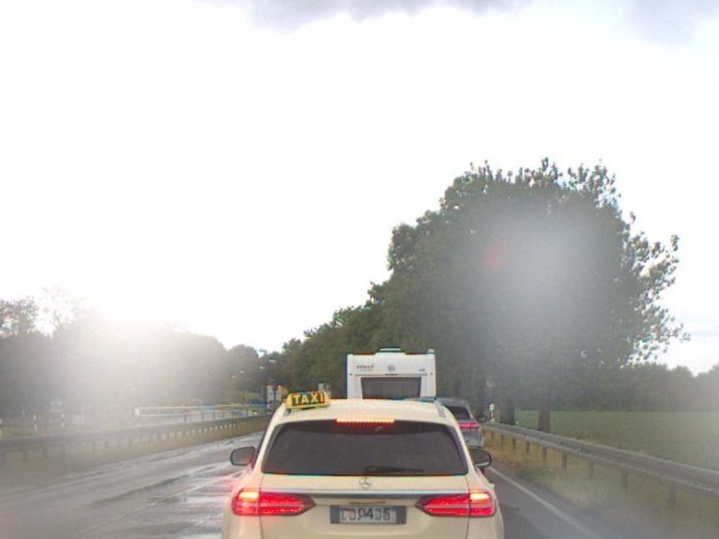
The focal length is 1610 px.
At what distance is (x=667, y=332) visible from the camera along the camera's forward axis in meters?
65.5

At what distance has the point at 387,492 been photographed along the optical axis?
31.1 ft

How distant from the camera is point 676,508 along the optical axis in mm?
19504

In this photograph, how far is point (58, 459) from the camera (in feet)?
123

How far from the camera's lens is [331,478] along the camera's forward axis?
960 centimetres

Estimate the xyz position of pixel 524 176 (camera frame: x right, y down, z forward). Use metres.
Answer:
(6.79, -3.64, 66.11)

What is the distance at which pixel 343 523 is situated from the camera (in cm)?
946

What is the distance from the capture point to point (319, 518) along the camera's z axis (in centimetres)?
956

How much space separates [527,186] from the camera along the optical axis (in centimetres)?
6602

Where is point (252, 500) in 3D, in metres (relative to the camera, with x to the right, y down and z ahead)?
(-0.64, 1.32, 9.61)

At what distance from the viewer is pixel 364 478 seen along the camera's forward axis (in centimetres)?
957

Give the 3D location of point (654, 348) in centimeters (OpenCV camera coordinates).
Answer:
(1181, 300, 6370)
